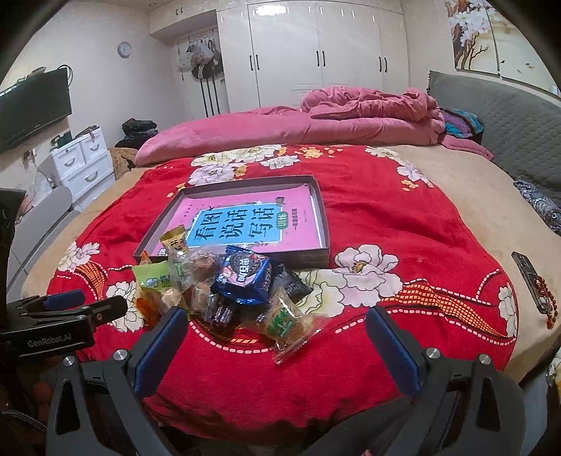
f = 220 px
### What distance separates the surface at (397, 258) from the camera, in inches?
approx. 10.4 inches

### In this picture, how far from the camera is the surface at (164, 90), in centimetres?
approx. 223.4 centimetres

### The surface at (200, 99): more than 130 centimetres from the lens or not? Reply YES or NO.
YES

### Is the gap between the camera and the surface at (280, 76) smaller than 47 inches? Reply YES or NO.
NO

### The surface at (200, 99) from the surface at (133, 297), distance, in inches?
approx. 141.4 inches

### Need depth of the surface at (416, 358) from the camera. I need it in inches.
approx. 2.5 inches

